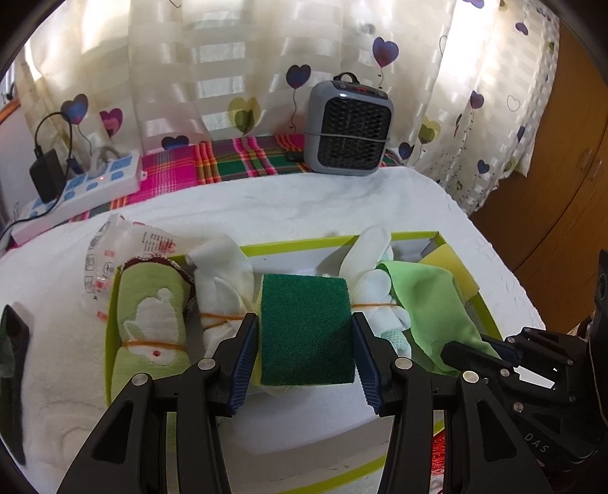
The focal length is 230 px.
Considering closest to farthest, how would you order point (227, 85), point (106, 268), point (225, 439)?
1. point (225, 439)
2. point (106, 268)
3. point (227, 85)

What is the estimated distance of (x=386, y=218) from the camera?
0.256 metres

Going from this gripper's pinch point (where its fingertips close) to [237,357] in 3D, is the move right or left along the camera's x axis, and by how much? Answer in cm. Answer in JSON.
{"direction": "left", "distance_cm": 2.5}

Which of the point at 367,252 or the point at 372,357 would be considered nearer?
the point at 372,357

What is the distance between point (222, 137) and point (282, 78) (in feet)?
0.460

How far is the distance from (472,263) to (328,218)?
7.77 inches

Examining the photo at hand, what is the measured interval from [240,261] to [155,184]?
215mm

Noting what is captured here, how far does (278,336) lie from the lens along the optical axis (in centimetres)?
10.1

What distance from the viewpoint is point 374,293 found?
142 millimetres

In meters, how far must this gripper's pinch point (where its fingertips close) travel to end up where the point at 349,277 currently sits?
0.046

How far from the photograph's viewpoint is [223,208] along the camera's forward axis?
0.230 m

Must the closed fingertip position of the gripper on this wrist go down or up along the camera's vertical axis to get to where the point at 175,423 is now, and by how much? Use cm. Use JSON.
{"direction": "down", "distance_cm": 3.8}

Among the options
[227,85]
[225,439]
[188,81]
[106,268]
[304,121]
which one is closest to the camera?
[225,439]

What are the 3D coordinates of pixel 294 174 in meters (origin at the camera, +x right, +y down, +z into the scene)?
(-0.012, -0.110, 0.295)

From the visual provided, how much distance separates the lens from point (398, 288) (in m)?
0.146

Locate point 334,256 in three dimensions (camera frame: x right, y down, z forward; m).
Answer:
(0.024, -0.001, 0.181)

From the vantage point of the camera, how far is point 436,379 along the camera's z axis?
0.222 feet

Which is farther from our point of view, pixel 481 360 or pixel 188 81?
pixel 188 81

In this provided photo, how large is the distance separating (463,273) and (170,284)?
0.628 ft

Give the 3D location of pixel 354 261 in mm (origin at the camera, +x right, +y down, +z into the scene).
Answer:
(36, 2, 162)

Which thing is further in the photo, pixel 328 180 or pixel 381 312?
pixel 328 180

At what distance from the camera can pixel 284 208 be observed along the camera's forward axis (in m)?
0.244

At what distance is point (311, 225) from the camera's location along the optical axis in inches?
9.04

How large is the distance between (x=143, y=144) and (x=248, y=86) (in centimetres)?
19.1

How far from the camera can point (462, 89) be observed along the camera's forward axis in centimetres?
35.8

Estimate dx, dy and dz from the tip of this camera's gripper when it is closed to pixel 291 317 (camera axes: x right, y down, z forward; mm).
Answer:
(-5, -7, -25)

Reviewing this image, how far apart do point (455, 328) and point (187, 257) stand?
17.6 centimetres
